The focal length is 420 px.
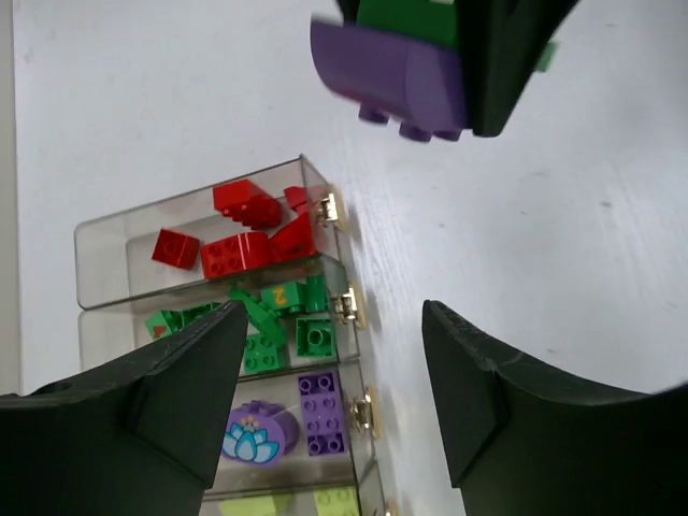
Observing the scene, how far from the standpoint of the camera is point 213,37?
17.37 inches

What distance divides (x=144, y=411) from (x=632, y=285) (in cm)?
34.0

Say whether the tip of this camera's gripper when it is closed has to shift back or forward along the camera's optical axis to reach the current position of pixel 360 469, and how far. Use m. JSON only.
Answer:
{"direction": "forward", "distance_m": 0.138}

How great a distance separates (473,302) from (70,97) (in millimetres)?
498

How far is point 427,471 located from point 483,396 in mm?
282

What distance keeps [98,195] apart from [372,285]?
1.040ft

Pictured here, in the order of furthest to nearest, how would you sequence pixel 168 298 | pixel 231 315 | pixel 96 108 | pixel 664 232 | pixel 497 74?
pixel 96 108 → pixel 168 298 → pixel 664 232 → pixel 231 315 → pixel 497 74

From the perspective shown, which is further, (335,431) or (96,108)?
(96,108)

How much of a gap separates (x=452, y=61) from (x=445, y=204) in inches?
10.17

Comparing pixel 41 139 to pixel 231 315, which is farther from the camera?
pixel 41 139

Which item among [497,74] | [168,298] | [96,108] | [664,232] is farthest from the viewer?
[96,108]

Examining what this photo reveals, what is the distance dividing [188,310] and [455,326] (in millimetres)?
310

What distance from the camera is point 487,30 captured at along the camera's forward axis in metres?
0.093

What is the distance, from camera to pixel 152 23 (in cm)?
46.7

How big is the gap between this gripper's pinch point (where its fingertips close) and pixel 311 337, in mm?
200

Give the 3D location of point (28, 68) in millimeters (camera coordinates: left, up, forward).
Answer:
(387, 237, 506)

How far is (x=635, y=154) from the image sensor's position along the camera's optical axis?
0.321 metres

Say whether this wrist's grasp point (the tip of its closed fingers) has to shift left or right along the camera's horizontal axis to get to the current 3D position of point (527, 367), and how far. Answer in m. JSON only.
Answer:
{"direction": "right", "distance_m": 0.043}

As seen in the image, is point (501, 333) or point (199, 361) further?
point (501, 333)

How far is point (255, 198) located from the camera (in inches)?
13.25

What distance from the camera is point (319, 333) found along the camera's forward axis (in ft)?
1.147

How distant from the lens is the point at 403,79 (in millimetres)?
95

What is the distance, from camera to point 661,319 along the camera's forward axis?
30.0cm

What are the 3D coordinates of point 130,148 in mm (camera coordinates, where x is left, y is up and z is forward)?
(232, 123, 447)

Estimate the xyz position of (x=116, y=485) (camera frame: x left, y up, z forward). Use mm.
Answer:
(39, -37, 70)

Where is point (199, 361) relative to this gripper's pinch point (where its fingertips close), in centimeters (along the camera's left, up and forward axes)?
(3.2, -0.9, -4.3)

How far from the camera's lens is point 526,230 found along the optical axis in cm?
33.3
